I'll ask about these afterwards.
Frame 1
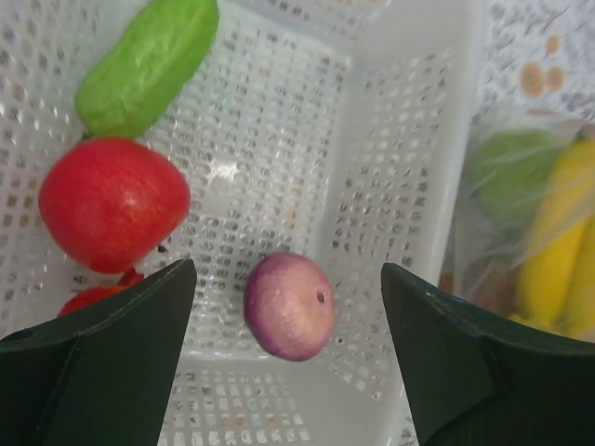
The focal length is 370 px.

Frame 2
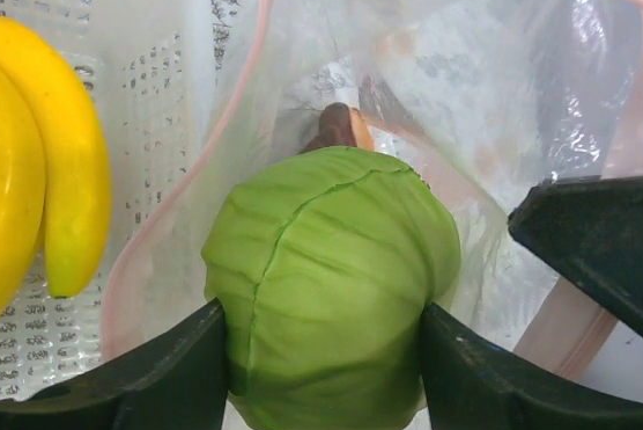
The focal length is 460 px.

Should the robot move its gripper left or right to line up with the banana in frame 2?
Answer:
left
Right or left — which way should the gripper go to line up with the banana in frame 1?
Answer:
right
